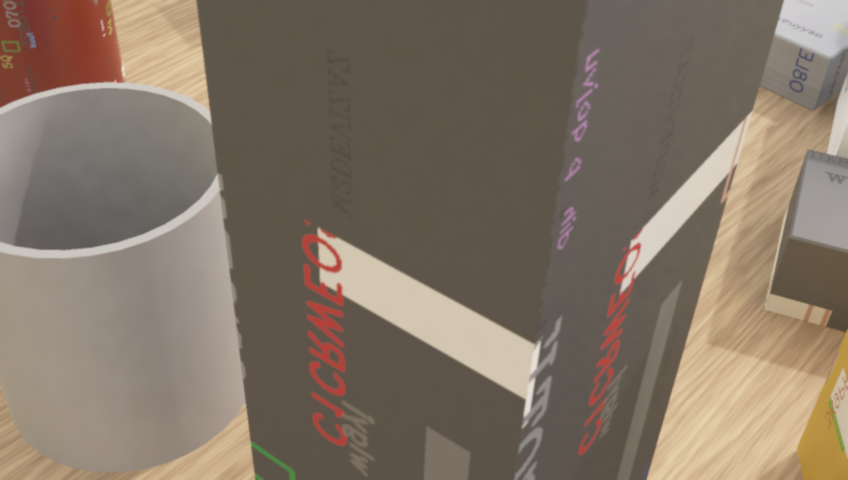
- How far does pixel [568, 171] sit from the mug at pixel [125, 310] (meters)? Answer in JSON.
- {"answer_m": 0.177}
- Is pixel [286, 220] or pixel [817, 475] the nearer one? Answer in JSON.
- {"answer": "pixel [286, 220]"}
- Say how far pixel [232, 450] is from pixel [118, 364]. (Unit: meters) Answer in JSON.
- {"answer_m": 0.055}
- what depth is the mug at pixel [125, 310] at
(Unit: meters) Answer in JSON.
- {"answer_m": 0.281}
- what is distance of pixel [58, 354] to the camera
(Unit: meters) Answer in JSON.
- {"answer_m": 0.288}
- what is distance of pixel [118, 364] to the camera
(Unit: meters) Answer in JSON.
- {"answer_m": 0.292}
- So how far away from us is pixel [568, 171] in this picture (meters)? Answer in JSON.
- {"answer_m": 0.137}
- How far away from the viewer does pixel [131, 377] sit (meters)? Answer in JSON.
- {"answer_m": 0.297}
